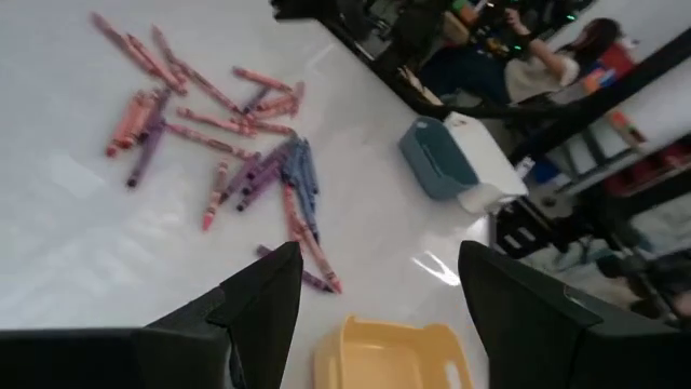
Along the line the hand is pointing, how far ahead of the fingertips does the purple crayon at [157, 129] lie? Answer in cm. Just the number.
Answer: 23.3
Distance and direction, both horizontal and vertical, from the gripper's aim to the purple crayon at [157, 129]? Answer in cm.
Answer: left: 19.2, then up: 0.3
